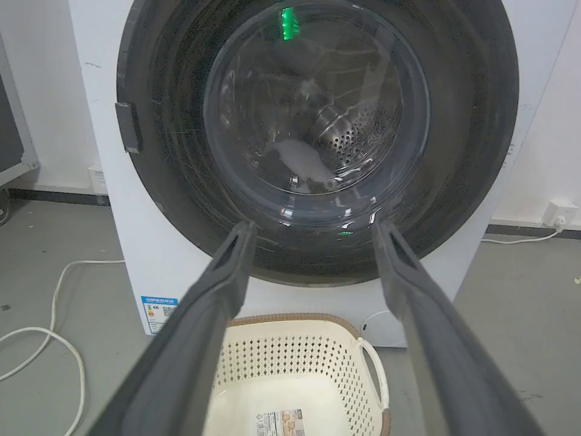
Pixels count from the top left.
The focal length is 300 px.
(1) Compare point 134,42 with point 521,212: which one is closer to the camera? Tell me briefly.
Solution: The nearer to the camera, of point 134,42 and point 521,212, is point 134,42.
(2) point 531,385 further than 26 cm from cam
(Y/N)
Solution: Y.
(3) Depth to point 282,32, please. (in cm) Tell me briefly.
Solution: Point 282,32 sits 36.6 cm from the camera.
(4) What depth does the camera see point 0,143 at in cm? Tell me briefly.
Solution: Point 0,143 is at a depth of 92.9 cm.
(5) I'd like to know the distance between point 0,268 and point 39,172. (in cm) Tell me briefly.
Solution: Measured in 3D, the distance from point 0,268 to point 39,172 is 40.0 cm.
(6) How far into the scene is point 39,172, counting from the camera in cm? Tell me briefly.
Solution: In camera coordinates, point 39,172 has a depth of 108.4 cm.
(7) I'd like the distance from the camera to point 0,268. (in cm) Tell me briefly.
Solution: Point 0,268 has a depth from the camera of 83.7 cm.
